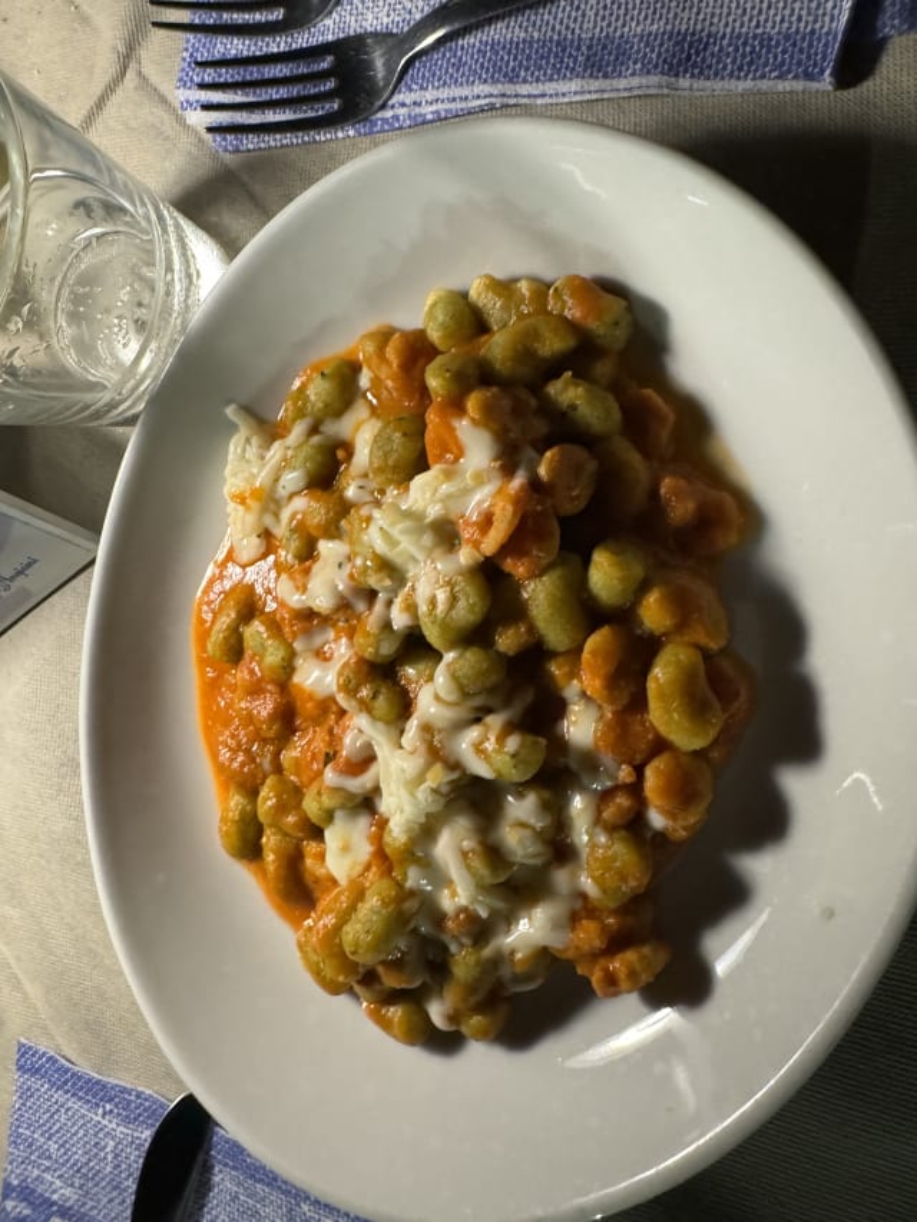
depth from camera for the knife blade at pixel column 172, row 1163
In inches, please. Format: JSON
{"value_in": 20.2}
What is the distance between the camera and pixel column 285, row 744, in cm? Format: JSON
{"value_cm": 44.9}
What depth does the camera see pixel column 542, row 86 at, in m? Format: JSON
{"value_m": 0.443}
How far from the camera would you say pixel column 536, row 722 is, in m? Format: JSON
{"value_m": 0.411}
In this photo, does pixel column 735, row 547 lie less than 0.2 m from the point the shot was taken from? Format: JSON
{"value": false}
